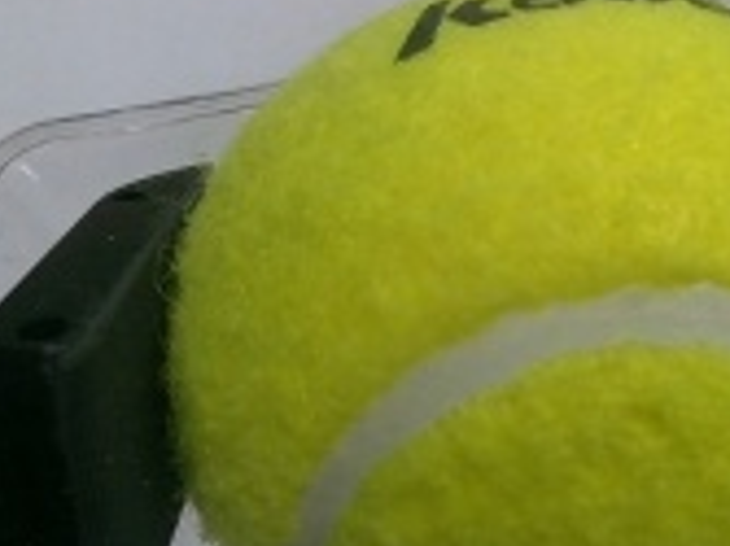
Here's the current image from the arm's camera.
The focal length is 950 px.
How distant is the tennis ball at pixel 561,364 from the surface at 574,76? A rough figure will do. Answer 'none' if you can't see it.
about 2 cm
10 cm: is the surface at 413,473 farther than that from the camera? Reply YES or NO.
NO
